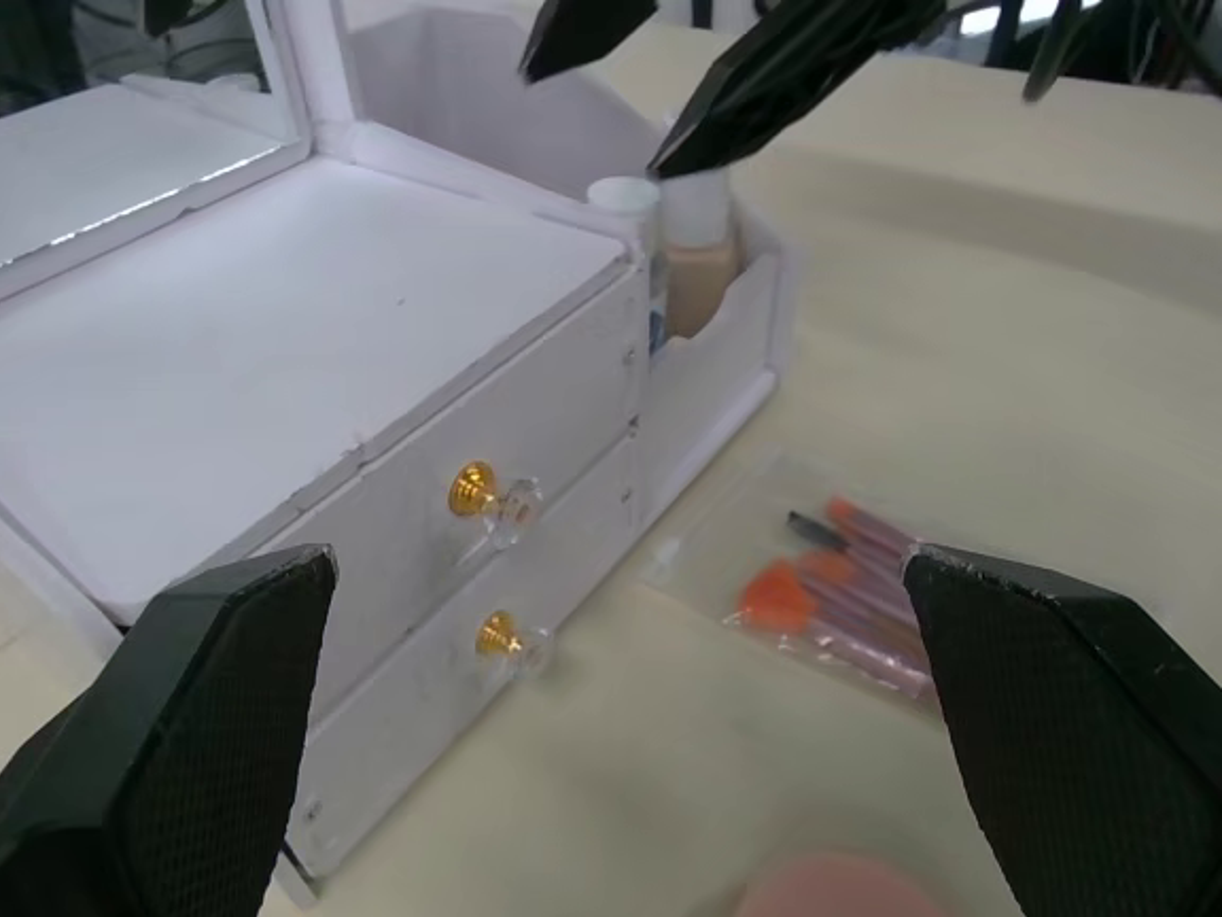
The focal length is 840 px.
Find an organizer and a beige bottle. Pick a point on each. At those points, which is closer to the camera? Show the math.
Organizer: at (376, 359), depth ~ 19.1 cm
Beige bottle: at (701, 243), depth ~ 30.4 cm
Depths: 19.1 < 30.4
Closer: organizer
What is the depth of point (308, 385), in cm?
18.6
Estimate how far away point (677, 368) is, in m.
0.29
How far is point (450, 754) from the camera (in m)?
0.25
